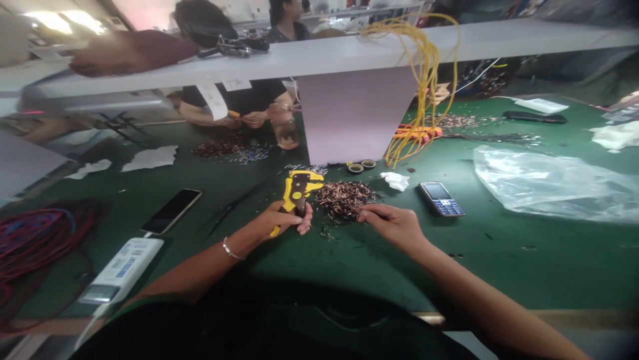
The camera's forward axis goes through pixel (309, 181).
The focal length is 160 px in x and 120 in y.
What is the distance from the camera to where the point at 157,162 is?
0.616 meters

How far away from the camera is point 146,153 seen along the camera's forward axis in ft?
2.187

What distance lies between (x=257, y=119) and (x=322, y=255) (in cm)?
68.0

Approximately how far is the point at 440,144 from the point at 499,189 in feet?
0.823

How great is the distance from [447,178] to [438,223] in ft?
0.641

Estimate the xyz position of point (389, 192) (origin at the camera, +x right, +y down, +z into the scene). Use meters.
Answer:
(0.221, 0.040, 0.439)

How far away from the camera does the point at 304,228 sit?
30.8 cm

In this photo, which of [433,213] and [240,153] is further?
[240,153]

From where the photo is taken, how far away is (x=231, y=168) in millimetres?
559

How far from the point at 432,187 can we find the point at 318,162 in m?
0.334

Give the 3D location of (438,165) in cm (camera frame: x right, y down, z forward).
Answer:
(40.6, -6.7, 49.9)

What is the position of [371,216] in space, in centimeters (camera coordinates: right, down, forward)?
(10.8, 8.1, 27.9)

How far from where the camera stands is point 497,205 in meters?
0.391

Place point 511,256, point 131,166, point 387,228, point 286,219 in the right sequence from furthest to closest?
point 131,166 → point 511,256 → point 286,219 → point 387,228

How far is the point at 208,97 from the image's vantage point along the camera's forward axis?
22.1cm

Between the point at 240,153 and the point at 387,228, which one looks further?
the point at 240,153

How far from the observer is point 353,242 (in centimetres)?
35.3

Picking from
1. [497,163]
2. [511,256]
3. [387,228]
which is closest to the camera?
[387,228]

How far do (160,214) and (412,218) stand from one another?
2.054 feet

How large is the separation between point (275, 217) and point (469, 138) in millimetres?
758

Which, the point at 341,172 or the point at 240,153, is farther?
the point at 240,153

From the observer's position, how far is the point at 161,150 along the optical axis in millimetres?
678

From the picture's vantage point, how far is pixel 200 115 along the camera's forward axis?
755 millimetres
